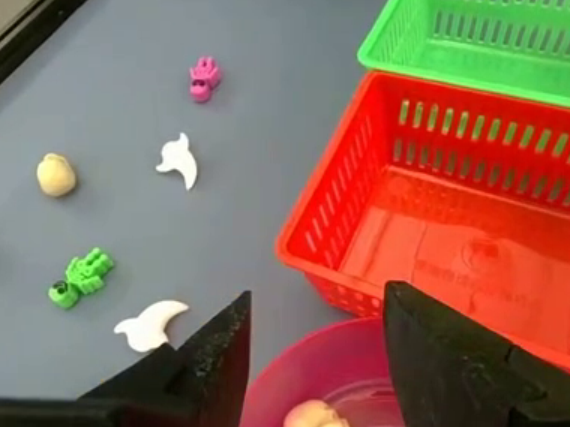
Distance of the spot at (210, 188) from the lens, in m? 0.279 meters
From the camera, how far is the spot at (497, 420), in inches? 2.4 inches
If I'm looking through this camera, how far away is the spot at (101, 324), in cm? 23.9 centimeters
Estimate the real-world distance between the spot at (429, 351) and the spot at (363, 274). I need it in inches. 6.2 inches
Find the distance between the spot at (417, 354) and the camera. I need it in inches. 3.3 inches
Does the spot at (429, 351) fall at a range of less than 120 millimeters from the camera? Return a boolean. true
